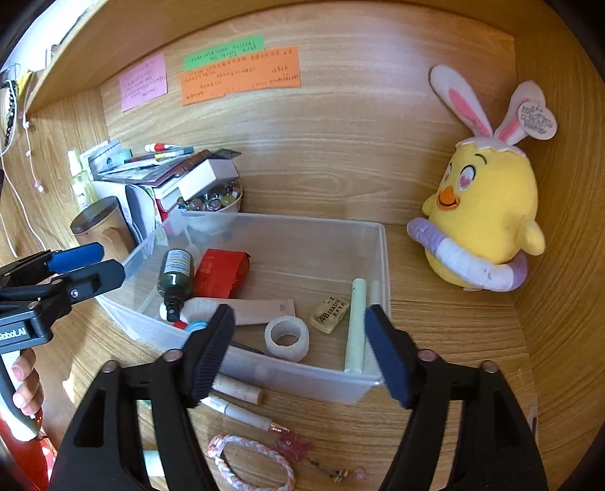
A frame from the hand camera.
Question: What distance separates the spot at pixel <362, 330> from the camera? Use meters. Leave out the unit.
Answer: 0.200

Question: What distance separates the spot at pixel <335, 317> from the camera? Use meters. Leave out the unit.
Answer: 0.217

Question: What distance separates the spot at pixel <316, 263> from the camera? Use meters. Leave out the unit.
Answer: 0.274

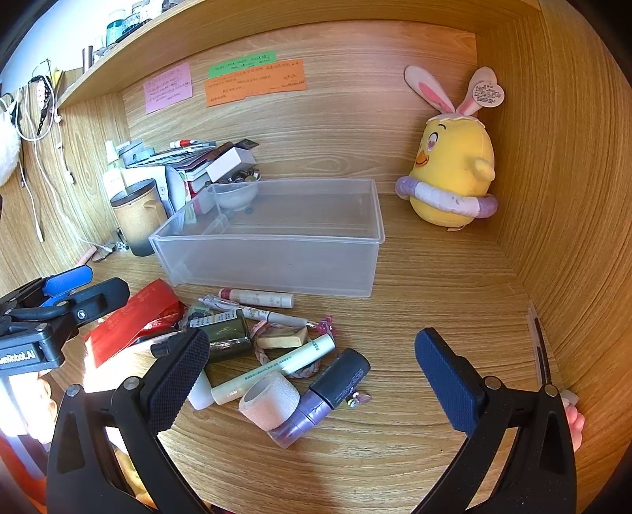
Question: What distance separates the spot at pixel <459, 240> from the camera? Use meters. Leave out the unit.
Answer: 0.315

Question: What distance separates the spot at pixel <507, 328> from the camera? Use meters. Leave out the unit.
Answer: 0.187

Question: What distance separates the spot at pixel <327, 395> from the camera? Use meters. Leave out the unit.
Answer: 0.148

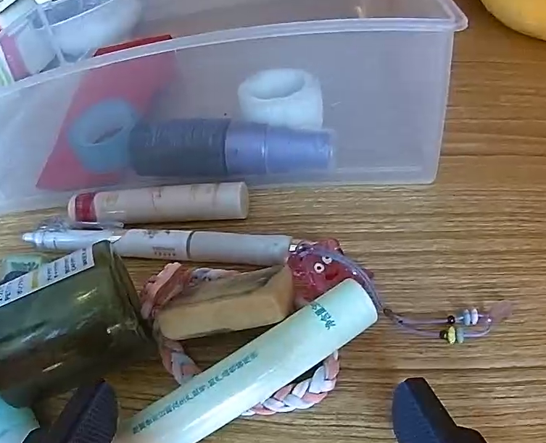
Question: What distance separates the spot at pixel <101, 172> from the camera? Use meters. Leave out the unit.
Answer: 0.192

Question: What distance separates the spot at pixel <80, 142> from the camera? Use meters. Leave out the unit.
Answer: 0.178

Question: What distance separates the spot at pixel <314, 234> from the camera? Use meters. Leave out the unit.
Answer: 0.171

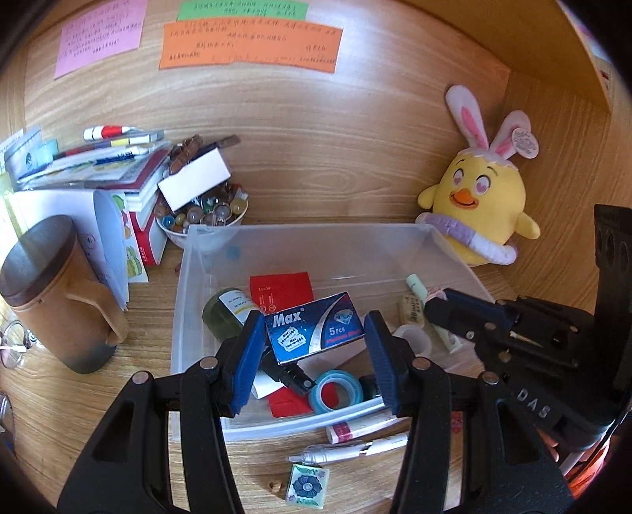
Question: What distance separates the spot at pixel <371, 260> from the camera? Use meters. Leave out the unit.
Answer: 0.269

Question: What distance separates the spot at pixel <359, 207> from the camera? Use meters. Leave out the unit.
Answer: 0.379

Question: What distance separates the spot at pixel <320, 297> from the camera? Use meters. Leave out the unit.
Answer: 0.248

